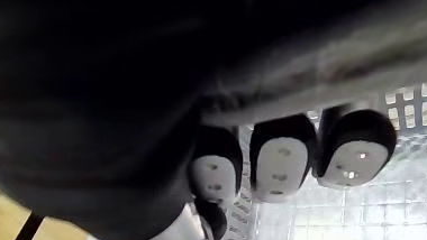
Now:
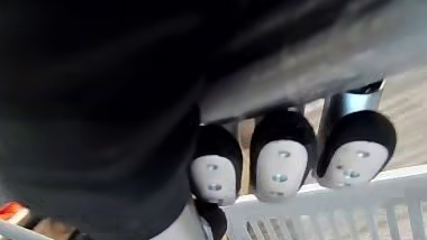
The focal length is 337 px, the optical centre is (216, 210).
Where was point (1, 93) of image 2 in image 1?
on the gripper
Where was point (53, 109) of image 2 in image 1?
on the gripper
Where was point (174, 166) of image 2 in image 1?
on the gripper
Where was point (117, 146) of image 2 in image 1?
on the gripper
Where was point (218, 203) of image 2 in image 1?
on the gripper
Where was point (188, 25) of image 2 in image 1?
on the gripper
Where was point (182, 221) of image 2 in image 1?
on the gripper
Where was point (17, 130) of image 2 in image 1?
on the gripper
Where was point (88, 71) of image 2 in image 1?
on the gripper
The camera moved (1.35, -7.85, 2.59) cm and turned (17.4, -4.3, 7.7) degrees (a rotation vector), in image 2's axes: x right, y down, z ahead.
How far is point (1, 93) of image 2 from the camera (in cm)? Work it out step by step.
In image 1: it moves with the camera, so can't triangulate
Depth by eye ≈ 4.9 cm
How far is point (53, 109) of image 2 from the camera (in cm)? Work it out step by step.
In image 1: it moves with the camera, so can't triangulate
Depth by eye ≈ 5.2 cm
